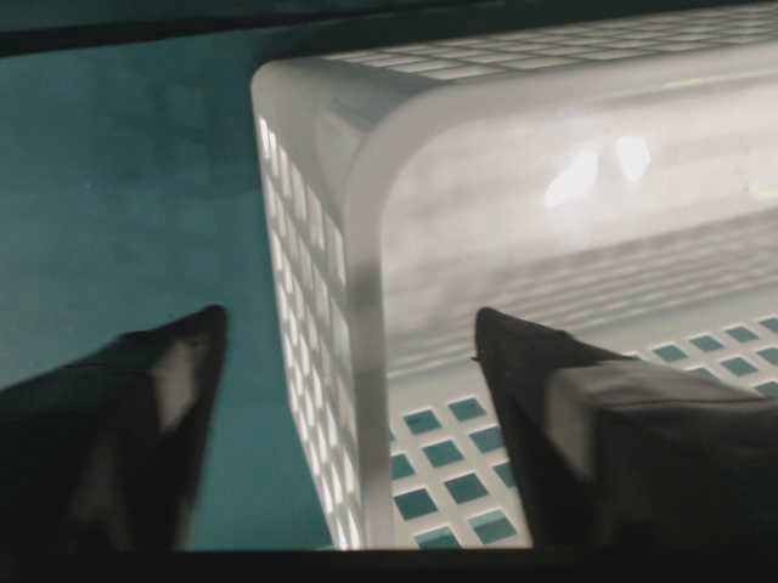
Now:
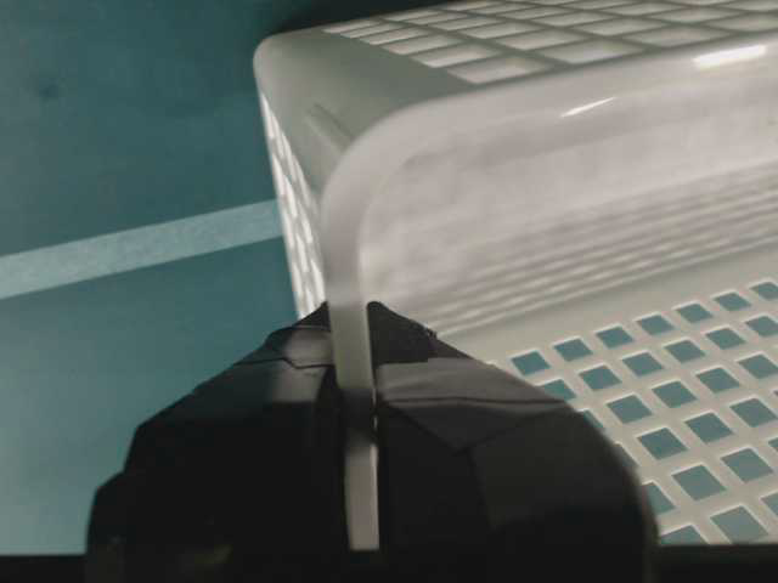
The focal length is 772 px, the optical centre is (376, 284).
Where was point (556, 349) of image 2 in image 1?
out of view
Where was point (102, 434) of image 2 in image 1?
out of view
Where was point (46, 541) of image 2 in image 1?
out of view
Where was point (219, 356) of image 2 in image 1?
out of view
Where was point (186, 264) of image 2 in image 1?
out of view
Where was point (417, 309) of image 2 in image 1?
out of view
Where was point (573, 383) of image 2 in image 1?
out of view
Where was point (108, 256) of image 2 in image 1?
out of view
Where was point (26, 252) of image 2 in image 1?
out of view
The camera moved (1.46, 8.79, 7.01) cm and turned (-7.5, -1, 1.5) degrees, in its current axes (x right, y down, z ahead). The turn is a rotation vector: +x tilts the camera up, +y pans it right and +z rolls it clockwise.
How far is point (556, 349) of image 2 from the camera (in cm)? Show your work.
Same point in image 1: out of view, so can't triangulate
Estimated depth ≈ 25.3 cm
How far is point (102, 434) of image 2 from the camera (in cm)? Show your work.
Same point in image 1: out of view, so can't triangulate
Estimated depth ≈ 25.3 cm
